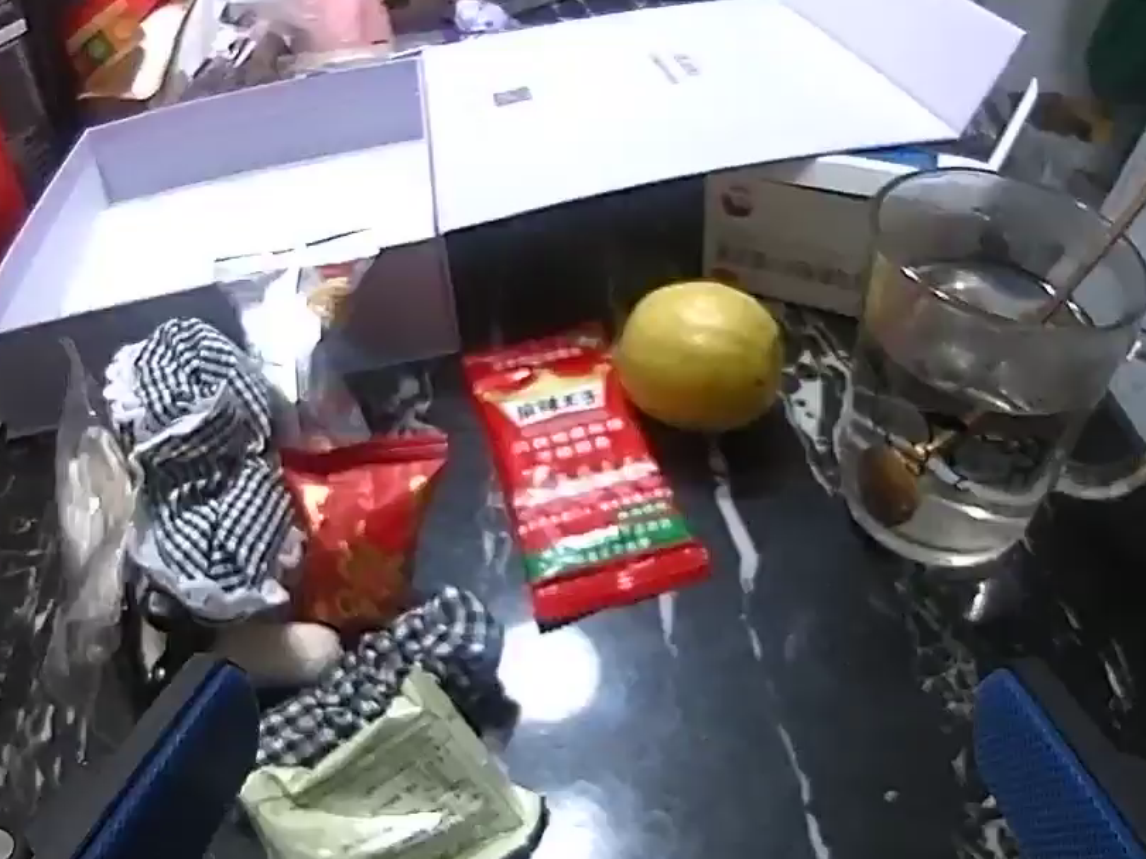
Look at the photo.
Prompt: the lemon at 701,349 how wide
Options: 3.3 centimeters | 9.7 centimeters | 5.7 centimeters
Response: 5.7 centimeters

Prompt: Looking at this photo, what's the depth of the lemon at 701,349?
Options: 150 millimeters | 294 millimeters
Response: 294 millimeters

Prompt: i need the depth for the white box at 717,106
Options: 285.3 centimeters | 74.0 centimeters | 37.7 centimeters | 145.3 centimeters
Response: 37.7 centimeters

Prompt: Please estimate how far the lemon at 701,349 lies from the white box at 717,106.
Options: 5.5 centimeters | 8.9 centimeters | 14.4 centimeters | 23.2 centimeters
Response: 14.4 centimeters

